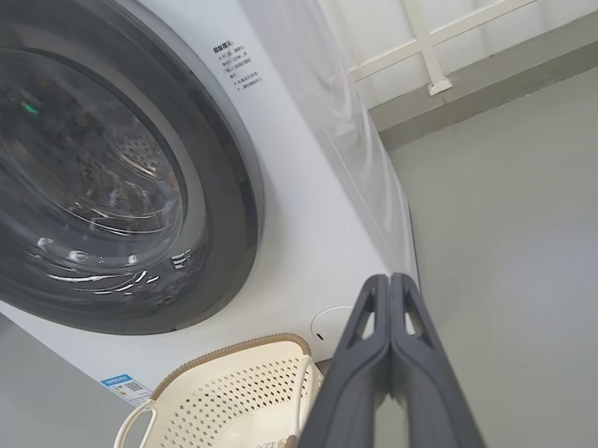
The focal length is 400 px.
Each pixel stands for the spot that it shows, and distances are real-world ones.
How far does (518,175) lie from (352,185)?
486mm

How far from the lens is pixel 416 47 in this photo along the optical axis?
1044mm

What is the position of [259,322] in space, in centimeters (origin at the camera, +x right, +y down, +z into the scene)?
(-5.5, 14.5, 60.9)

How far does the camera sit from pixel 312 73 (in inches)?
19.50

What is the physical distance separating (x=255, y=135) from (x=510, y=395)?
42.8 cm

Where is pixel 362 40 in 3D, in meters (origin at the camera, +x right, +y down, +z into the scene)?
(0.174, -0.505, 1.082)

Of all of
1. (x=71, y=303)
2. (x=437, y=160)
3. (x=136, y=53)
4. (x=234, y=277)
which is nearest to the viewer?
(x=136, y=53)

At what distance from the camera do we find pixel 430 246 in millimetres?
747

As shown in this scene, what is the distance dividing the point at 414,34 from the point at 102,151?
862 mm

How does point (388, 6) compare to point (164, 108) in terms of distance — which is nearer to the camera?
point (164, 108)

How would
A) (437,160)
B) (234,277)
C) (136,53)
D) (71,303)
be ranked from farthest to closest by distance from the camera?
(437,160) → (71,303) → (234,277) → (136,53)

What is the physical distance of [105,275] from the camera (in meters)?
0.58

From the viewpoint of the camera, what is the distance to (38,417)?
3.420ft

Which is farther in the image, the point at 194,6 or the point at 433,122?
the point at 433,122

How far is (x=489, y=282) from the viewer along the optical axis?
1.967 feet

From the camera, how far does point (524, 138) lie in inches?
34.26

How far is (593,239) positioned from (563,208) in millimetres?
95

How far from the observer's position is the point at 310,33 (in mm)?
550

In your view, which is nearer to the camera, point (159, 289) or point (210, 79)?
point (210, 79)

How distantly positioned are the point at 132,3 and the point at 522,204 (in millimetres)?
671

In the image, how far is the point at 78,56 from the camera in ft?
1.32

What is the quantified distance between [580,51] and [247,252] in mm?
1055

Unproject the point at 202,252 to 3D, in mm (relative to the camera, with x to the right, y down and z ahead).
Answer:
(-112, 34, 506)
